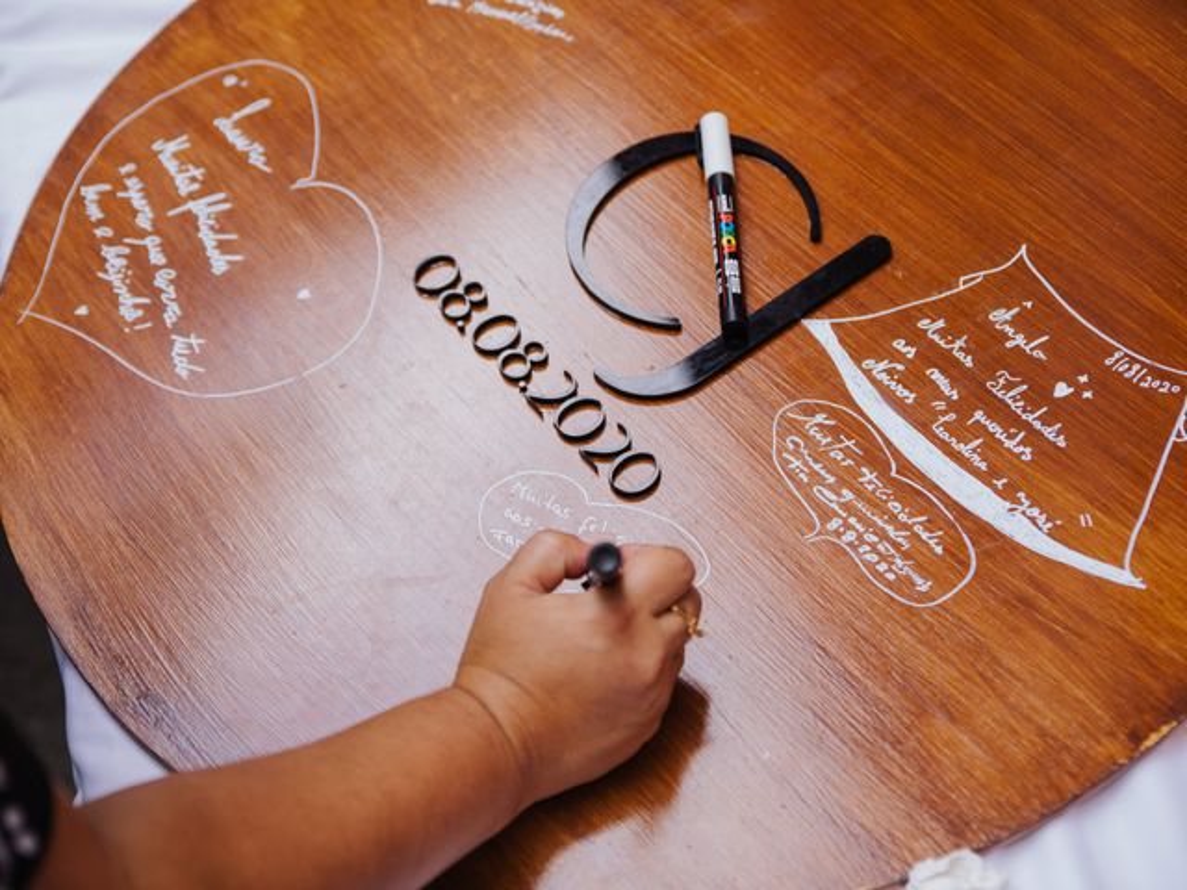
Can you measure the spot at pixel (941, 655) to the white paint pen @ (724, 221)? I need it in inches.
About 11.2 inches, straight-line.
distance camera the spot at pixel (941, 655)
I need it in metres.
Somewhere near 0.841 metres.
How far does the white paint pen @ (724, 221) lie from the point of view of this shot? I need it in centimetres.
95.5 centimetres.
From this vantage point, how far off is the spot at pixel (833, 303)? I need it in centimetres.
It's about 94.0 centimetres away.
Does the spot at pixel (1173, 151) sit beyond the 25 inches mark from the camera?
yes
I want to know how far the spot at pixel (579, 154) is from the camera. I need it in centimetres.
It's about 99.7 centimetres away.
